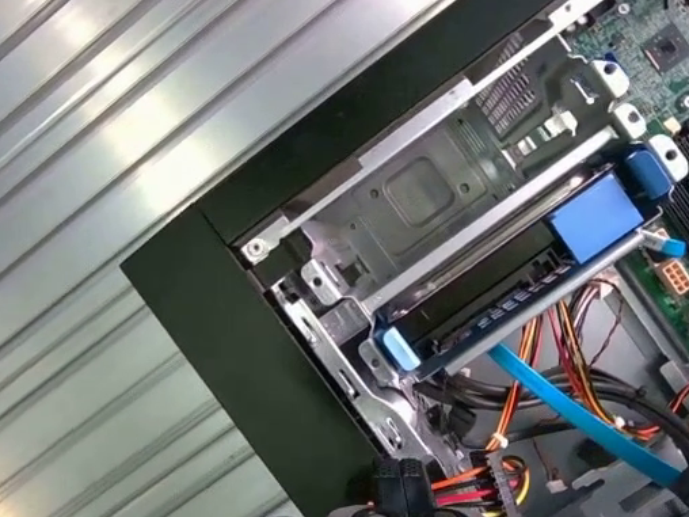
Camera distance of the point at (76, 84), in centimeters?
Somewhere near 36.8 cm.
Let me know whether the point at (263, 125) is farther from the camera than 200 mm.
Yes.
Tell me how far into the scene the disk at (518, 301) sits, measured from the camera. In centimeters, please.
The disk at (518, 301) sits about 19.8 cm away.
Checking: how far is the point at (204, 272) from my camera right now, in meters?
It's 0.184 m away.
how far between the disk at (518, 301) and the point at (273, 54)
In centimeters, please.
They're about 24.4 cm apart.
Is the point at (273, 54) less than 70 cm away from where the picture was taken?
Yes.
